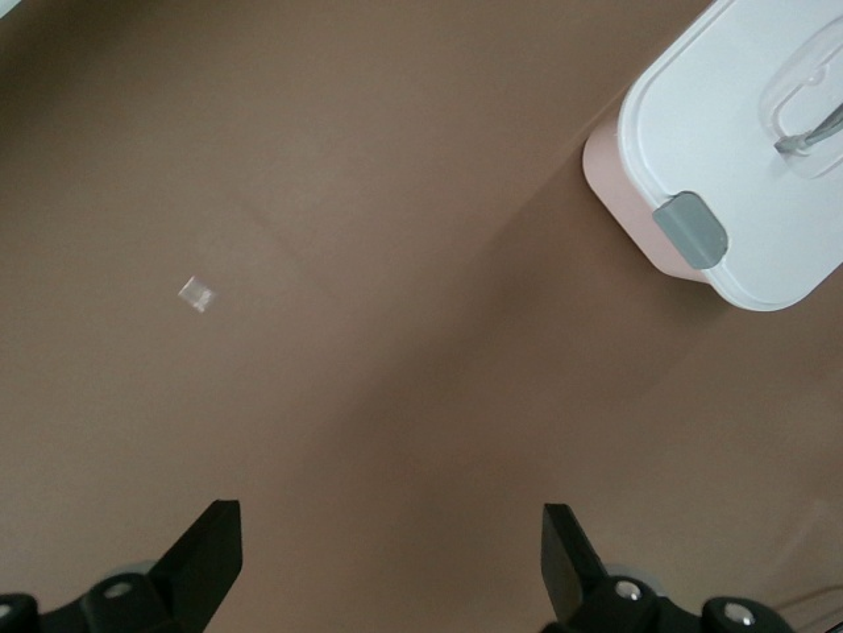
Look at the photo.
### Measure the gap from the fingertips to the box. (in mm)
Approx. 391 mm.

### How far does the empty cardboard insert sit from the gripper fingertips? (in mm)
Empty cardboard insert not visible.

